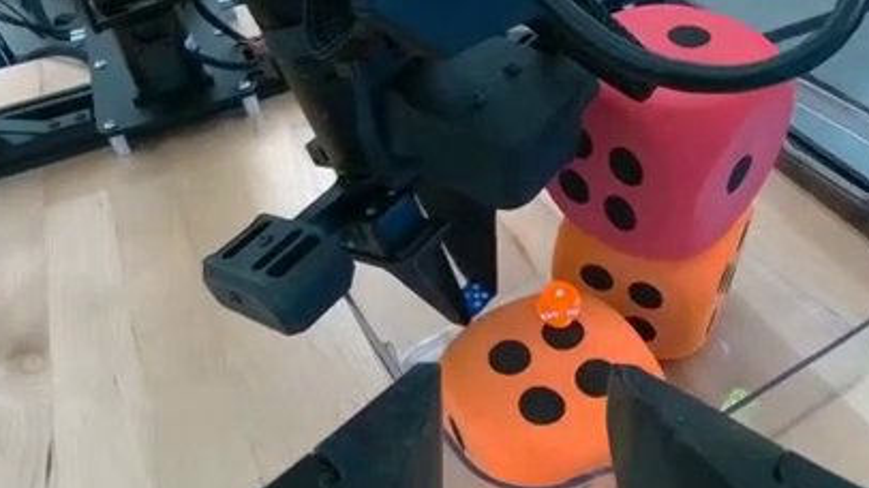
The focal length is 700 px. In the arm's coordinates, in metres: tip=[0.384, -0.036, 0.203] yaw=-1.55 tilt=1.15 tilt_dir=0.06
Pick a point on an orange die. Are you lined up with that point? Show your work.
Orange die: pixel (653, 300)
Going straight down, the gripper lands: below the image
Gap right in the image ≈ 0.061 m
Gap up in the image ≈ 0.159 m
Image right, in the arm's axes = (cos(yaw), sin(yaw)) = (cos(-1.55), sin(-1.55)) = (0.021, -1.000)
Image up, in the arm's axes = (-sin(yaw), cos(yaw)) = (1.000, 0.021)
Move = gap right × image right + gap up × image up = 0.061 × (0.021, -1.000) + 0.159 × (1.000, 0.021) = (0.160, -0.058) m
Goal = tip + move = (0.384, -0.036) + (0.160, -0.058) = (0.544, -0.094) m
Distance to move = √(0.160² + (-0.058)²) = 0.170 m
Lined up (within 0.02 m)? 0.170 ≥ 0.02, so no
